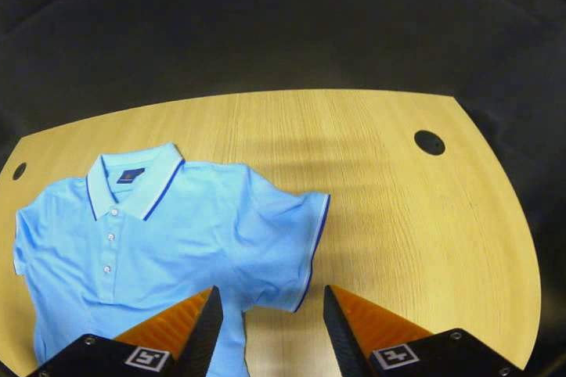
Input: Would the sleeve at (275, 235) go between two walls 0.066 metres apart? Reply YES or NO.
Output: NO
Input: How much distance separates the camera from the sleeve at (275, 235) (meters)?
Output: That's 0.251 metres.
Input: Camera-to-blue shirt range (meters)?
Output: Close to 0.258 metres.
